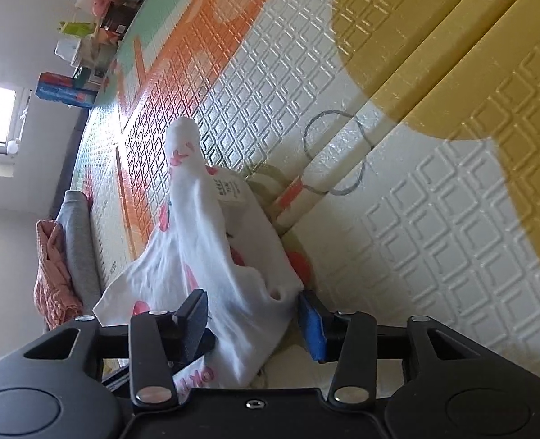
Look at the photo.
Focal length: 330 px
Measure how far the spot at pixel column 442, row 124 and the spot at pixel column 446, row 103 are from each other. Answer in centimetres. My estimate is 1.0 centimetres.
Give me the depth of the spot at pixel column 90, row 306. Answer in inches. It's about 16.3 inches away.
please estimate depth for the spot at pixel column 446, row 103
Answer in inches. 5.1 inches or so.
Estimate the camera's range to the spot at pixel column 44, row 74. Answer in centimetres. The spot at pixel column 44, row 74 sits about 59.8 centimetres away.
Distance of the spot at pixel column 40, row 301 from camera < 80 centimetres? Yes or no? Yes
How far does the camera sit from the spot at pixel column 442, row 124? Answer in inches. 5.1 inches from the camera.
